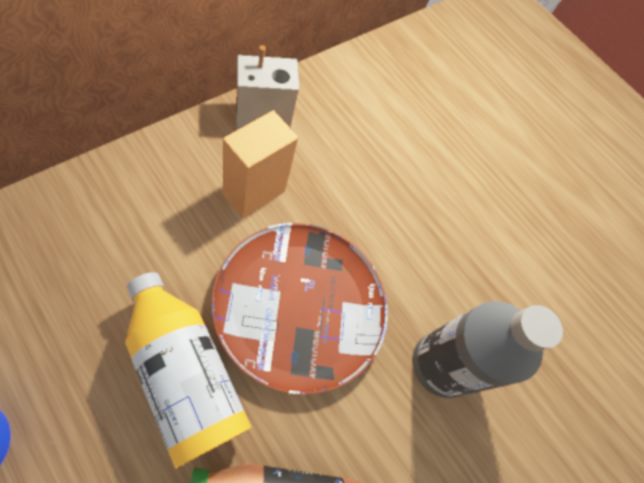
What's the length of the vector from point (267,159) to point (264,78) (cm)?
11.5
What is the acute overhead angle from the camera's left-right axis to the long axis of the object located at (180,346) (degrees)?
61
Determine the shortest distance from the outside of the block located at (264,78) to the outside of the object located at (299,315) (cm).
12.8
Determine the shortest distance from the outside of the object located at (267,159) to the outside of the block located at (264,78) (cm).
4.9
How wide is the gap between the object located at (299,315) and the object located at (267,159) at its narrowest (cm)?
2.8
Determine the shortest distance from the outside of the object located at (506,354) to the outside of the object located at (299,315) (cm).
3.7
